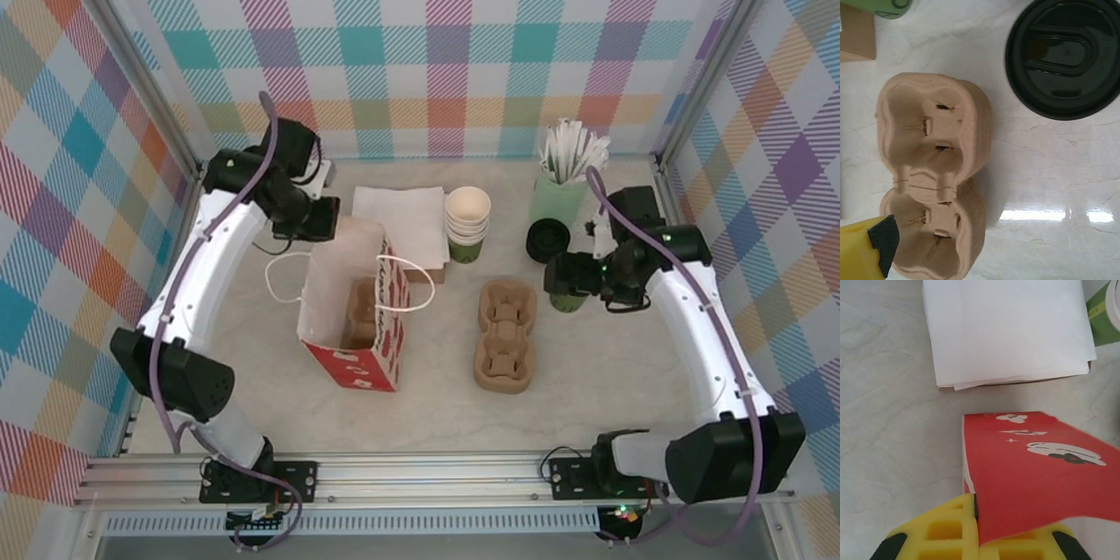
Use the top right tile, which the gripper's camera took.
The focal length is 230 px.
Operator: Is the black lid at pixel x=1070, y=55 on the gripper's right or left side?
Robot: Right.
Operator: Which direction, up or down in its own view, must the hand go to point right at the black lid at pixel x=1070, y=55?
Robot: Up.
